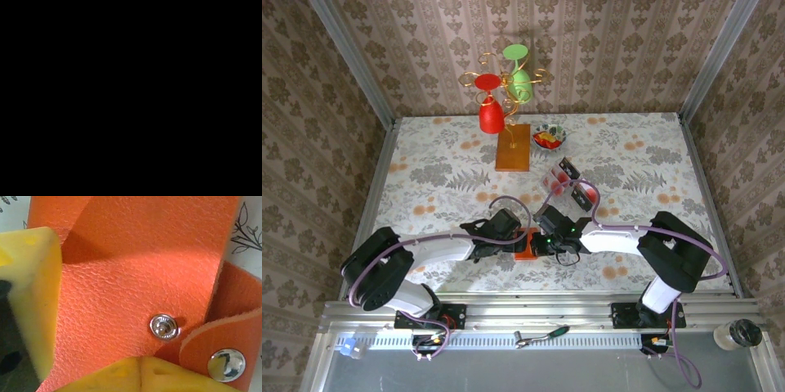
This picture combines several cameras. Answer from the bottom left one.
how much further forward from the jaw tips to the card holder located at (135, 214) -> about 0.014 meters
